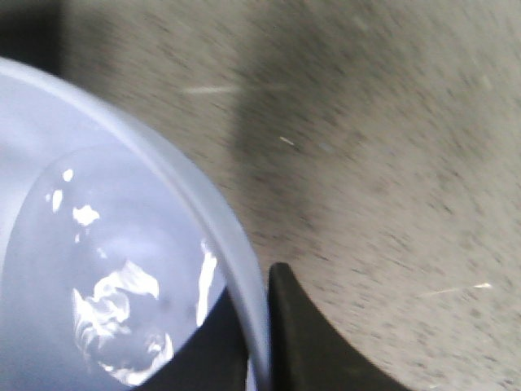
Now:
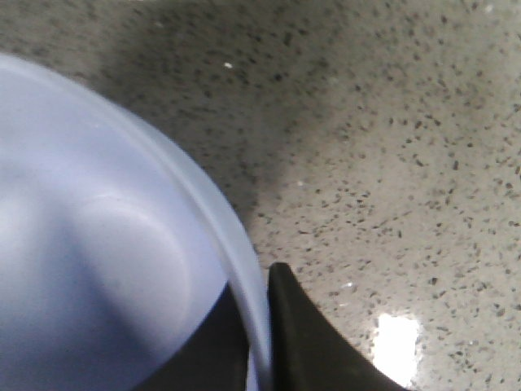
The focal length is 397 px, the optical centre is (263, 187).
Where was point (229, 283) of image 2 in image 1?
on the gripper
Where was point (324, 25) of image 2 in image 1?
[356, 105]
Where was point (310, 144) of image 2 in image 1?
[353, 195]
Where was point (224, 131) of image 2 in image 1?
[284, 189]
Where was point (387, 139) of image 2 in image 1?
[415, 187]
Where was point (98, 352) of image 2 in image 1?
hidden
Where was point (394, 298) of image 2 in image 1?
[438, 324]
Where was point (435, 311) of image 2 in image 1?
[477, 336]
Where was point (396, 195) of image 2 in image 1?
[429, 233]
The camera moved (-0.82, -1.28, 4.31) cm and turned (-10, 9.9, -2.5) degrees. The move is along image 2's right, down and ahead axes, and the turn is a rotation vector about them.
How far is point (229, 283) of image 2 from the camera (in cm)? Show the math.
Same point in image 1: it moves with the camera, so can't triangulate
Estimated depth ~ 10.0 cm
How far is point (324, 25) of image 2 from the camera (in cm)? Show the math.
Same point in image 1: (356, 105)
Lens distortion: small
With the camera's turn undone = (356, 105) rotated by (10, -9.9, 2.5) degrees = (294, 35)
Parallax in x = 294 - 324 = -30 px
Pixels from centre = 294 - 263 = 31 px
Depth = (focal length * move right - pixels from centre * move ahead) / parallax = (397 * (-0.82) - 31 * 4.31) / (-30) = (-325.54 - 133.61) / (-30) = -459.15 / (-30) = 15.3 cm
